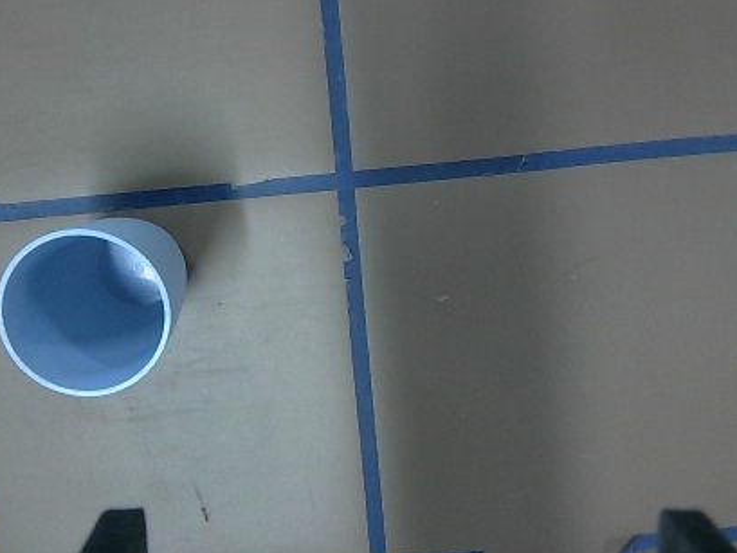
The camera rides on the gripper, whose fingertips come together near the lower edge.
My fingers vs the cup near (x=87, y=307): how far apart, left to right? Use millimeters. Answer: left by 147 millimeters
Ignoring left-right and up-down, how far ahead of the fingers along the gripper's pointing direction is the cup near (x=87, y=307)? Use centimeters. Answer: about 30.1 centimeters
